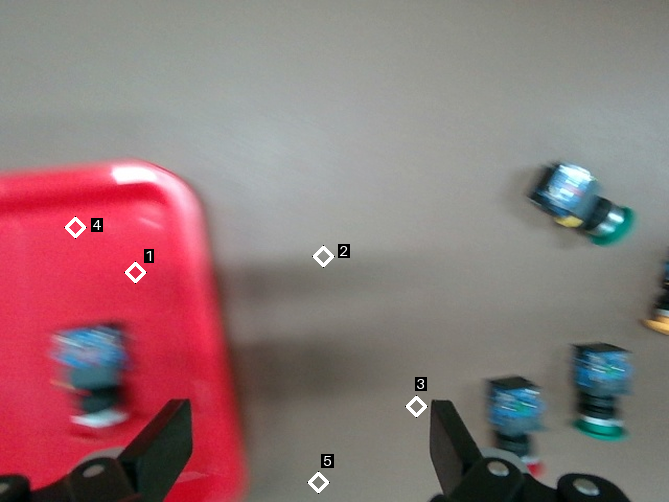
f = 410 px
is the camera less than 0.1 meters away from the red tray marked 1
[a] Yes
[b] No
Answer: b
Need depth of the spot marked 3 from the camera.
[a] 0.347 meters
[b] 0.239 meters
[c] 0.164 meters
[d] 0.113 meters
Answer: a
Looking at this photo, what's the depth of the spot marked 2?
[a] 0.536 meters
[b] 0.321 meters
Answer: b
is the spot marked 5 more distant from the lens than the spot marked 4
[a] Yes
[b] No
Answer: a
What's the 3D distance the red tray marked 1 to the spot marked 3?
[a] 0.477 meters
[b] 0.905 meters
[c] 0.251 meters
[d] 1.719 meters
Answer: c
